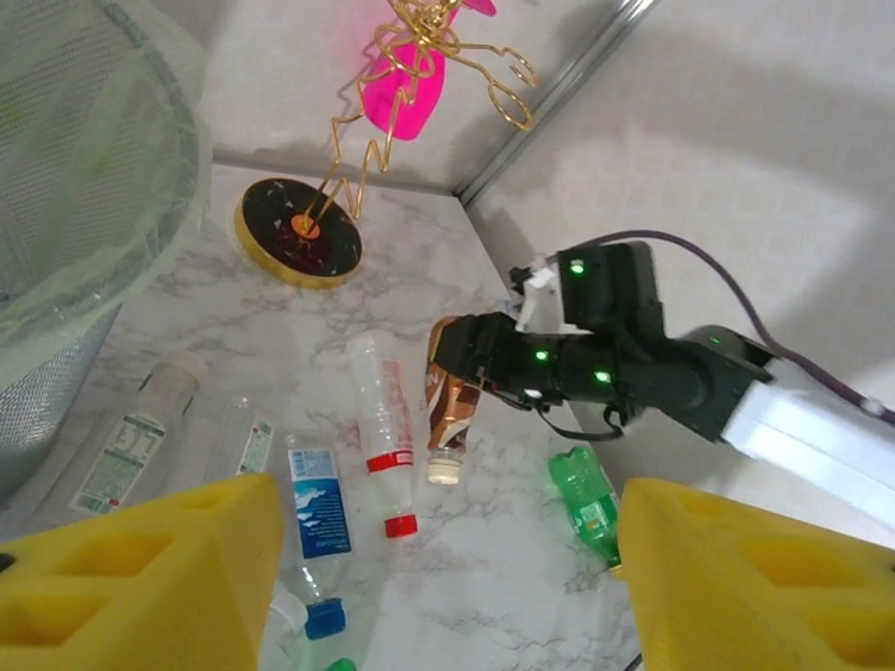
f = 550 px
the blue label how wide
Report lengths in m.
0.038
distance camera the blue label
Report lengths in m.
0.448
Give me the range from the camera to the brown-labelled bottle. Report lengths in m.
0.502
Measure the blue label for me, longest side. Report lengths in m.
0.085
